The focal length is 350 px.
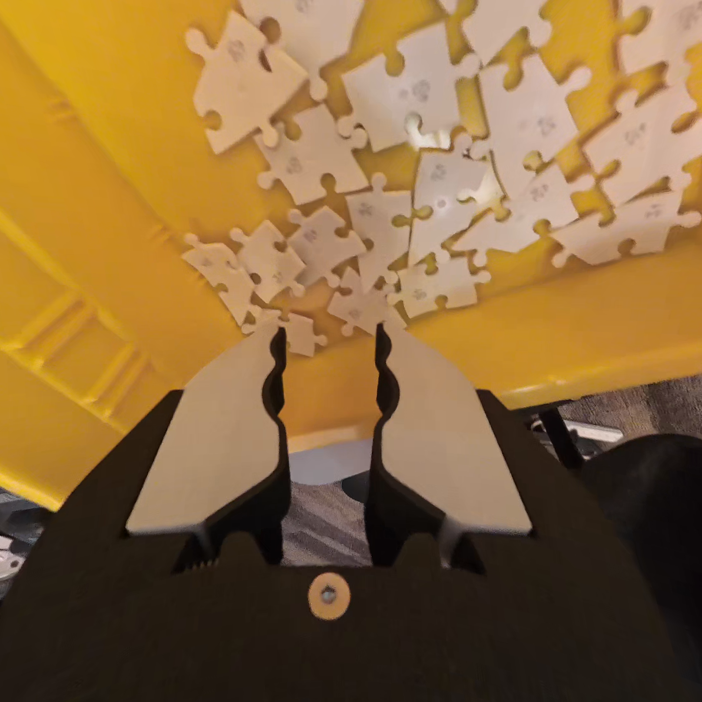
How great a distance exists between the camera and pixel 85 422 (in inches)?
3.90

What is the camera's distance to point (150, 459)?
7.1cm

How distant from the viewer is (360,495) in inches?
48.84

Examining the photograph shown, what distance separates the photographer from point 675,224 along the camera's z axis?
0.128 m

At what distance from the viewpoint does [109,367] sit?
10.9 cm

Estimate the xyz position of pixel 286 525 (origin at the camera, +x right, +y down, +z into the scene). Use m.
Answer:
(-0.385, 1.028, 2.036)

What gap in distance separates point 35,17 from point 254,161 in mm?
70

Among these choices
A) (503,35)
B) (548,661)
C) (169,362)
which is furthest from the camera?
(169,362)

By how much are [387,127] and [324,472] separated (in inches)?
9.14

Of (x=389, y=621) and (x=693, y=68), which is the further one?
(x=693, y=68)

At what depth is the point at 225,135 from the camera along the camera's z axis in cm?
11.5

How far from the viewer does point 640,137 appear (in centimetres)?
11.3

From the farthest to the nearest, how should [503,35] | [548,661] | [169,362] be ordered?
[169,362], [503,35], [548,661]

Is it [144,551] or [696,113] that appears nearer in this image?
[144,551]

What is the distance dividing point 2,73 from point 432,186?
5.28 inches

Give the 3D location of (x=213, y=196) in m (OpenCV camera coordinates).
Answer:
(-0.052, -0.058, 0.131)

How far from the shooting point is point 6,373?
85mm

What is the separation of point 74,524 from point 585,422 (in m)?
1.367

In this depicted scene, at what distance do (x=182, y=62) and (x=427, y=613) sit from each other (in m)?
0.149

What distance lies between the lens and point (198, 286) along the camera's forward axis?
0.151 meters

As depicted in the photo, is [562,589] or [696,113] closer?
[562,589]

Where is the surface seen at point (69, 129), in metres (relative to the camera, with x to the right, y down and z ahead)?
(-0.093, -0.073, 0.111)

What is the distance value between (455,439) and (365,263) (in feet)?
0.289
